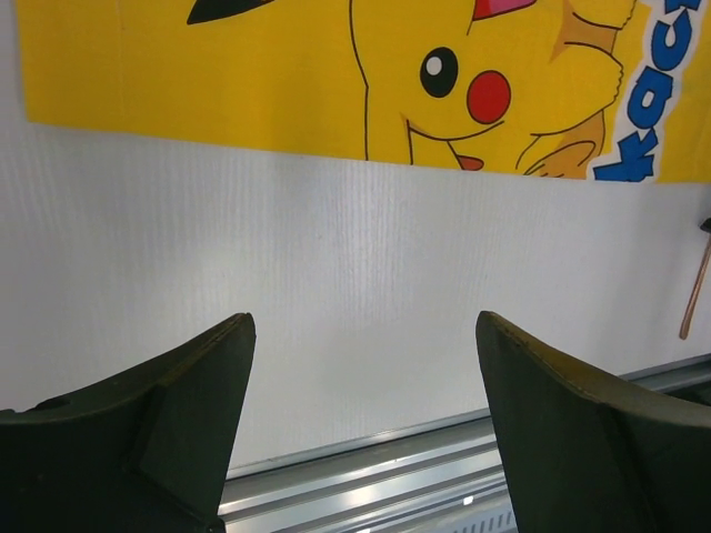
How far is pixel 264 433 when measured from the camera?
311 millimetres

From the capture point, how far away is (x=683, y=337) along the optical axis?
47.5 centimetres

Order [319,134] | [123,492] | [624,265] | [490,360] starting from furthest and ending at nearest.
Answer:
[624,265], [319,134], [490,360], [123,492]

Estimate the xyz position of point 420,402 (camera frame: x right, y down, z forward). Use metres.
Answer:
(0.049, 0.112, 0.358)

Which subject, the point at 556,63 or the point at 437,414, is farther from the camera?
the point at 437,414

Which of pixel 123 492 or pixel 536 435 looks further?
pixel 536 435

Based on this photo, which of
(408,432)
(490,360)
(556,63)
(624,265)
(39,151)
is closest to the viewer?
(490,360)

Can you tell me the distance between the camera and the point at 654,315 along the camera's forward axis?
1.454ft

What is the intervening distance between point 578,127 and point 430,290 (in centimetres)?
17.1

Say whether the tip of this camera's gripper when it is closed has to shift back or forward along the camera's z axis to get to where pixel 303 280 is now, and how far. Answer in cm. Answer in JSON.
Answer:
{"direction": "forward", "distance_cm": 13.8}

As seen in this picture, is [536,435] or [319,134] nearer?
[536,435]

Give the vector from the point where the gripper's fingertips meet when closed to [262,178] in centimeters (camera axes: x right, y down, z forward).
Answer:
(-5.9, -7.2, 10.8)

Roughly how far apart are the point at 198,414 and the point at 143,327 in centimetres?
18.2

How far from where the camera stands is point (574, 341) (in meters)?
0.41

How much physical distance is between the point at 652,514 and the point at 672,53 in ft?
1.34

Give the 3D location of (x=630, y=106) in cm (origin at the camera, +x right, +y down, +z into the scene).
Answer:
(21.7, -13.0, 34.5)

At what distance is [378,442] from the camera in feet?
1.16

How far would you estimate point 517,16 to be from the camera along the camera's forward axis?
285 millimetres

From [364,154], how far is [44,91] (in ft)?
0.56

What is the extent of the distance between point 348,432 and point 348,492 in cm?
5.8

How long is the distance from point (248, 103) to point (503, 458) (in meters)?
0.21

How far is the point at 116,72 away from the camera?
21.4 cm

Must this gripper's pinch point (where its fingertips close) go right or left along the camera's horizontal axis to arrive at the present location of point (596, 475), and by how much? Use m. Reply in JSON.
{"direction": "right", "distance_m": 0.038}

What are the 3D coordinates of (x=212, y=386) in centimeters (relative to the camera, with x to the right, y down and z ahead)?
(-3.8, 3.0, 10.9)

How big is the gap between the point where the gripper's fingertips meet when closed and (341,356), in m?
0.17

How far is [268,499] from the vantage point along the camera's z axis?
1.076ft

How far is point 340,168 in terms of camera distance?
27.4 centimetres
